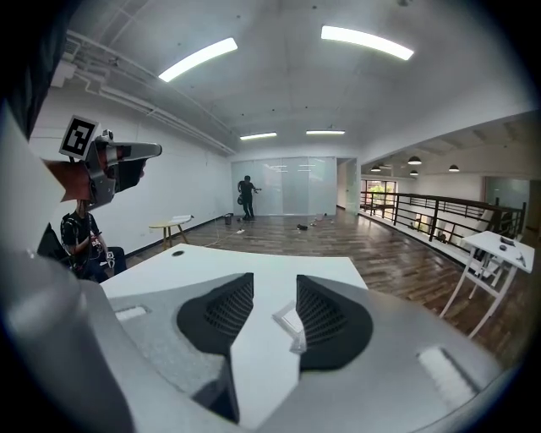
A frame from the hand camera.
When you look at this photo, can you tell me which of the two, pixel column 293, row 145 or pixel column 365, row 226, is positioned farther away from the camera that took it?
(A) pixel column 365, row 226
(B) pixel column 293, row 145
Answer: (B) pixel column 293, row 145
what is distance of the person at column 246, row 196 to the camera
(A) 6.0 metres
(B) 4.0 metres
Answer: (B) 4.0 metres
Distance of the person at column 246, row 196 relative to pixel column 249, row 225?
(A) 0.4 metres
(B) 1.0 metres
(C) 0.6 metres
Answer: (B) 1.0 metres
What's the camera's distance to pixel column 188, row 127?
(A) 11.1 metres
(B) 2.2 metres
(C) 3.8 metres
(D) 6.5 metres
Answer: (B) 2.2 metres
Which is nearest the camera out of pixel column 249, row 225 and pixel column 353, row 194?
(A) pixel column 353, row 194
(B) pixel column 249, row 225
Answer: (B) pixel column 249, row 225
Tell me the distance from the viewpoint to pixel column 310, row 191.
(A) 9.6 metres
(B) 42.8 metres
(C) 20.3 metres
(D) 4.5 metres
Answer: (D) 4.5 metres
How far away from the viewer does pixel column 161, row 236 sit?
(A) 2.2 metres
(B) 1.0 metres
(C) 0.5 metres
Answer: (A) 2.2 metres
